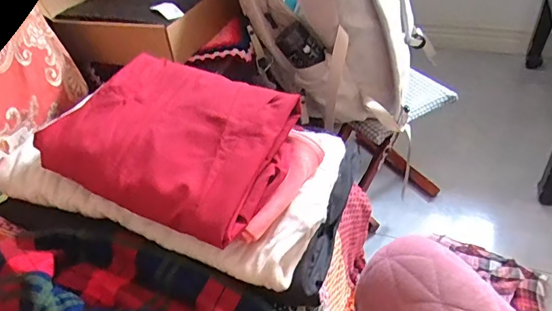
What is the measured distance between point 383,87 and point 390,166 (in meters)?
0.46

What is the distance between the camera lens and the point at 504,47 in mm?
2055

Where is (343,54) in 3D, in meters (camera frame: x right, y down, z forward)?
(0.137, -0.204, 0.900)

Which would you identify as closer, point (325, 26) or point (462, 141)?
point (325, 26)

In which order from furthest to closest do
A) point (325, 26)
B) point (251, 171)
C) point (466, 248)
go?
point (466, 248), point (325, 26), point (251, 171)

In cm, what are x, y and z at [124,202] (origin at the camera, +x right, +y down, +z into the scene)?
(-18.7, 5.8, 54.8)

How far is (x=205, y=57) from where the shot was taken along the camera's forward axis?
0.89 m

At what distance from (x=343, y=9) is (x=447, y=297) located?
0.56 metres

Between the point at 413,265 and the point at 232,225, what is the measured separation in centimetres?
19.8

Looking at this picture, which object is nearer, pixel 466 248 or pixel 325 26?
pixel 325 26

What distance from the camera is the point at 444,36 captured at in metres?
2.08

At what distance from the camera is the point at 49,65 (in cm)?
82.4

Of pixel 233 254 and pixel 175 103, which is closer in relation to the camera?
pixel 233 254

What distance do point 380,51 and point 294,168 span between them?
1.446 feet

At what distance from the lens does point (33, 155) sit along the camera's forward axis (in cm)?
65.5

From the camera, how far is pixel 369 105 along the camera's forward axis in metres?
0.94

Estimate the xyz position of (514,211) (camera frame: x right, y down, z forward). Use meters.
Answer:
(0.655, 0.154, 1.221)

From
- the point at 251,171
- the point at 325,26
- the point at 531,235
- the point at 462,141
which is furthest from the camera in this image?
the point at 462,141

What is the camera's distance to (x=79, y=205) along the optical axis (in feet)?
2.05

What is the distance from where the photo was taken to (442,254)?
47.1cm

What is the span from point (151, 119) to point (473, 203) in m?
0.99

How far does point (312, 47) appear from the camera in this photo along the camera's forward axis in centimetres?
92.0

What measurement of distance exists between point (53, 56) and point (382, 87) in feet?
2.15
